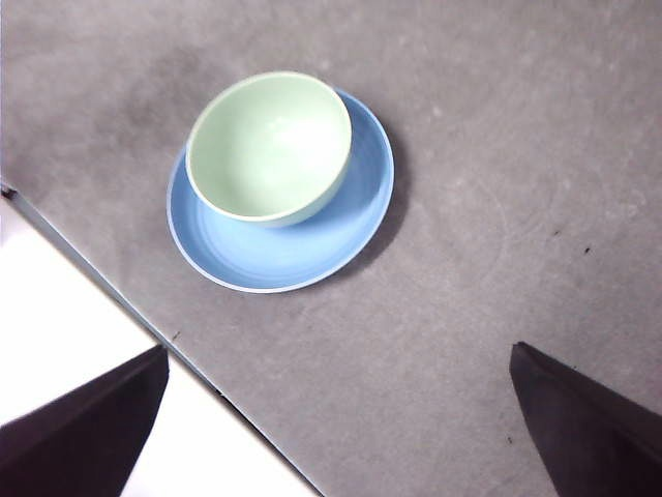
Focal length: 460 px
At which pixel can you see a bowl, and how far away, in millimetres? (270, 145), 428 millimetres
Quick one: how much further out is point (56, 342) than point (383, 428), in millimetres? 78 millimetres.
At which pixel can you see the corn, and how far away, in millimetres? Not visible.
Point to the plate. (341, 233)
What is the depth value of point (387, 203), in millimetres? 376 millimetres.
